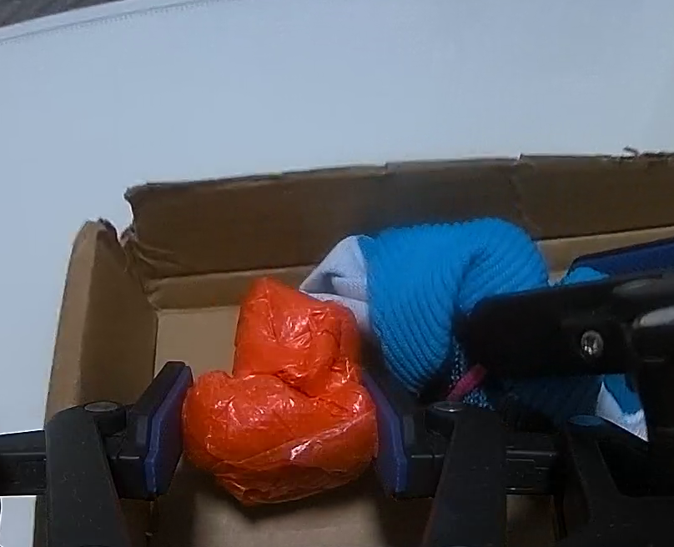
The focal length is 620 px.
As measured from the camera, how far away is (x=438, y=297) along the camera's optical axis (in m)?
0.14

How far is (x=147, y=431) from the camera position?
4.13 inches

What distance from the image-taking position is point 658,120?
27.3 centimetres

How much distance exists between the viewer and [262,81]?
28.4 centimetres

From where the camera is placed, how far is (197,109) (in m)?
0.27

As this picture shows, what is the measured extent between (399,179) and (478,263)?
4.7 cm

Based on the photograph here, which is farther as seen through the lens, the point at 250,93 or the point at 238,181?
the point at 250,93

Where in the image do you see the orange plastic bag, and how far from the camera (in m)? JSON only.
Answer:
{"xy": [283, 406], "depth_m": 0.130}

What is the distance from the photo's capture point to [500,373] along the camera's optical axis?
11.8 cm

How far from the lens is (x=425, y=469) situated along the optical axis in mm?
103

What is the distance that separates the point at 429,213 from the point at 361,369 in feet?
0.21

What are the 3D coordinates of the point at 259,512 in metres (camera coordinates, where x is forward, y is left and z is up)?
(0.160, 0.020, -0.065)

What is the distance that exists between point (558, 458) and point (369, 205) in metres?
0.10

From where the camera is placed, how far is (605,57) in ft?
0.99

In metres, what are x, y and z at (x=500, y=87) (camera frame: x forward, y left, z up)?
(0.283, -0.079, 0.087)

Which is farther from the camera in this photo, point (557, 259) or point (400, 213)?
point (557, 259)

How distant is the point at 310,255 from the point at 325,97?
0.11 m

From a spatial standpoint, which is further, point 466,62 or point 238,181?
point 466,62
